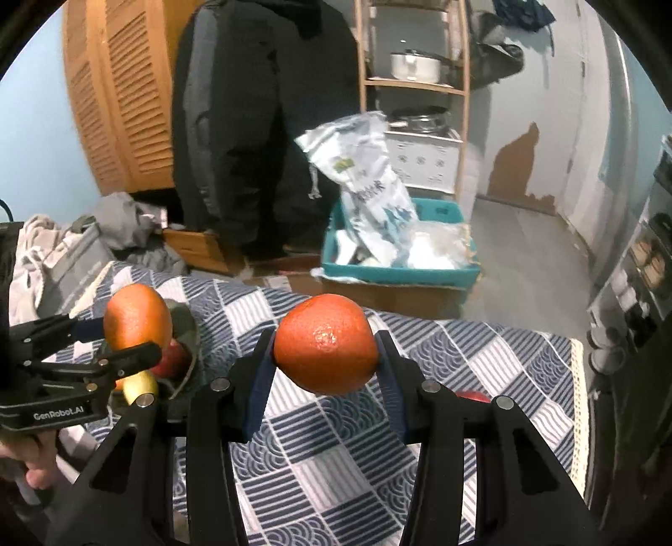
The smaller orange seen at (x=326, y=344) is at a depth of 9.5cm.
From the lens, point (x=389, y=287) is about 54.4cm away.
A string stretched from point (x=352, y=239) to the smaller orange seen at (x=326, y=344) would measure 54.3cm.
